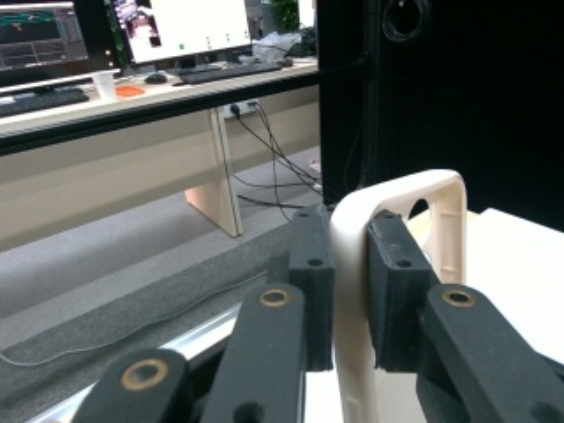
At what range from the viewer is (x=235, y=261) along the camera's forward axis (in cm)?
178.1

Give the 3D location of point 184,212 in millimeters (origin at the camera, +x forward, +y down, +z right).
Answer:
(2263, 5, -559)

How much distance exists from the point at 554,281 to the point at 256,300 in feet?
1.83

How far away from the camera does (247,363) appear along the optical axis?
5.5 cm

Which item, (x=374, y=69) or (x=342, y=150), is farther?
(x=342, y=150)

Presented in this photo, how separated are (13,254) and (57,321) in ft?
2.37

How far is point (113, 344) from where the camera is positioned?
143.3 cm

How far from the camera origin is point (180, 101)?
1.04 m

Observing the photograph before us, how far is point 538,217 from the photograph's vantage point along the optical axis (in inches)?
44.85

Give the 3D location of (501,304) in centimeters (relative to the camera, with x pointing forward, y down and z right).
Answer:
(46.0, 11.7, 27.7)

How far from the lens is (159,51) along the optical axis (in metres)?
1.78

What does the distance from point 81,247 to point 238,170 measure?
3.087ft

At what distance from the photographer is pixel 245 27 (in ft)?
6.42

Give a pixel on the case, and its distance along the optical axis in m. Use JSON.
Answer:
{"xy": [351, 291], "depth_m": 0.094}

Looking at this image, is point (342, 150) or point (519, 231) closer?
point (519, 231)

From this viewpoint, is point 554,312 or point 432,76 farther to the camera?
point 432,76

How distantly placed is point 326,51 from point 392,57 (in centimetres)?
24.1

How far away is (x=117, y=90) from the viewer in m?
1.53
